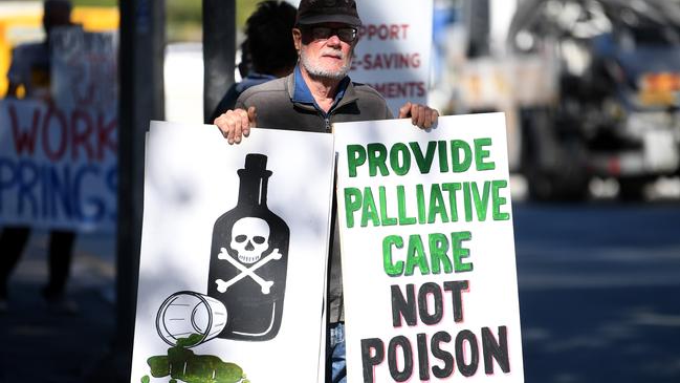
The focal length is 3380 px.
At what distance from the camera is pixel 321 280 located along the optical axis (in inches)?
400

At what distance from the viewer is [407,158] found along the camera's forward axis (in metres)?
10.5

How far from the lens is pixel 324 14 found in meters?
10.1

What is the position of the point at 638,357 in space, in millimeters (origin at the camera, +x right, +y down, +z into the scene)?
(1783, 989, 20172)

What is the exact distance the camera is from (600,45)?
48437 mm

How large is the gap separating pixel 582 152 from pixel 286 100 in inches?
1443

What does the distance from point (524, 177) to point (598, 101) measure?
3.58m

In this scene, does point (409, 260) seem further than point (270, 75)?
No

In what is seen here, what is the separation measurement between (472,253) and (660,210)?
32.9 metres

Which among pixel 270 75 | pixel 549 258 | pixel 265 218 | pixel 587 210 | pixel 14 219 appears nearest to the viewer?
pixel 265 218

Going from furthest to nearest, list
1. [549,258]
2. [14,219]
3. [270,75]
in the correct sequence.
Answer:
[549,258] → [14,219] → [270,75]

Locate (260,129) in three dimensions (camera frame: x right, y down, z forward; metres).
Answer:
(-0.24, -0.18, 10.10)

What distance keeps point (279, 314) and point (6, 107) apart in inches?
483

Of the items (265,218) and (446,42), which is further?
(446,42)

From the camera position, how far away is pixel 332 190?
10328mm

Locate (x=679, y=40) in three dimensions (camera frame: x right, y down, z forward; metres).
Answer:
(4.97, -2.21, 49.44)

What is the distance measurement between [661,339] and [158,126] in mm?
11837

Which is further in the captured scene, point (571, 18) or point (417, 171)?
point (571, 18)

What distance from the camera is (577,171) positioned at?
4722cm

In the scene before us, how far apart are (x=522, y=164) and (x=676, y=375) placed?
102 feet

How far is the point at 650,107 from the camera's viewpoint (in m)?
45.9

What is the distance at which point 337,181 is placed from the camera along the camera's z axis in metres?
10.4

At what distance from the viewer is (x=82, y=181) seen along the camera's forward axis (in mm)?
22203
